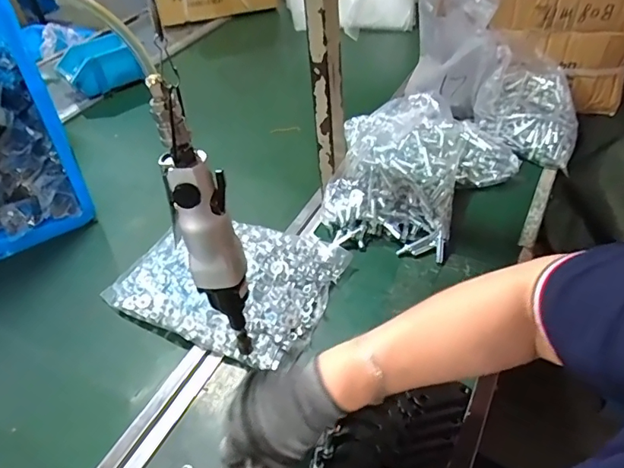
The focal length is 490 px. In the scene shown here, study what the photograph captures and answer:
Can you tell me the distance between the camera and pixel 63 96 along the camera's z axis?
1145mm

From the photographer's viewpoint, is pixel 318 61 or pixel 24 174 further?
pixel 24 174

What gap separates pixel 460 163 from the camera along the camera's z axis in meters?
0.75

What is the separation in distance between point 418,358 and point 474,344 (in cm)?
4.9

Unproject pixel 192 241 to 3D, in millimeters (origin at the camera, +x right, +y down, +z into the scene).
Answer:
(-106, 6, 433)

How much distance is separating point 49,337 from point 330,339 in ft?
1.16

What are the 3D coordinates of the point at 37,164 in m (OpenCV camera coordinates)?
(-0.432, -0.109, 0.767)

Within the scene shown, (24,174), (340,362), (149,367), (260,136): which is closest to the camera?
(340,362)

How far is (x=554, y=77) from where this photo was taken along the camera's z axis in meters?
0.82

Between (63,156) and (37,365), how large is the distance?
1.015ft

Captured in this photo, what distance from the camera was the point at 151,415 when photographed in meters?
0.52

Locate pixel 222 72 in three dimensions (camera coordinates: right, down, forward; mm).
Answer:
(-221, -398, 1202)

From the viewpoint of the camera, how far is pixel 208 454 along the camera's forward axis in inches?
19.14

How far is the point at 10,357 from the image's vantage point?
23.41 inches

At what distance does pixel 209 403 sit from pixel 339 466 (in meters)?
0.16

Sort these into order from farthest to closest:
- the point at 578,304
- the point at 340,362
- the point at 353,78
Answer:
the point at 353,78
the point at 340,362
the point at 578,304

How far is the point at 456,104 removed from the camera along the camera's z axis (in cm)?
84.0

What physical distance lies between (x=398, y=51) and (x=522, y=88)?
1.761ft

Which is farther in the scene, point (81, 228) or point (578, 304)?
point (81, 228)

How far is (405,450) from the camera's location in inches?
18.20

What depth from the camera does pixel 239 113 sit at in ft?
3.38

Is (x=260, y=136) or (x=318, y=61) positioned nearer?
(x=318, y=61)

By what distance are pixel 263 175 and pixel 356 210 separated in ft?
0.97
